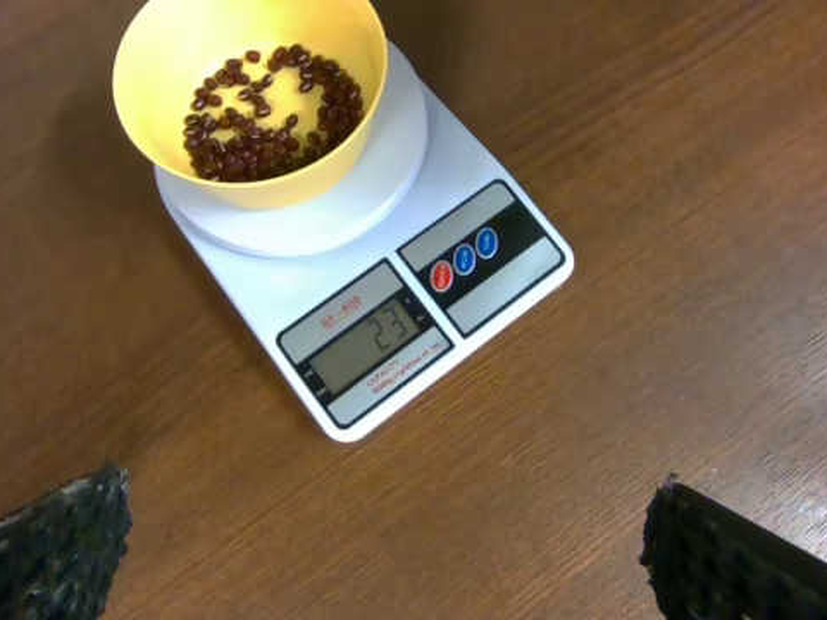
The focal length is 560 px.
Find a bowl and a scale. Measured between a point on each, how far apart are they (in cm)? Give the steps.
Bowl: pixel (185, 33), depth: about 26.6 cm
Scale: pixel (378, 276), depth: about 27.7 cm
Gap across the image: about 14.8 cm
Depth gap = 27.7 - 26.6 = 1.1 cm
Straight-line distance = sqrt(gap across the image^2 + depth gap^2) = sqrt(14.8^2 + 1.1^2) = 14.8 cm
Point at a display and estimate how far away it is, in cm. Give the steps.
Location: (385, 329)
Opposite edges: (322, 377), (407, 313)
Apparent size = sqrt((407 - 322)^2 + (377 - 313)^2) = 106 px
True size: about 5.1 cm
Depth = focal length * true size / apparent size = 560 * 5.1 / 106 = 26.9 cm
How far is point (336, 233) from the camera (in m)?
0.272
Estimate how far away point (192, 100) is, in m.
0.282
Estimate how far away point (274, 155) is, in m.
0.273
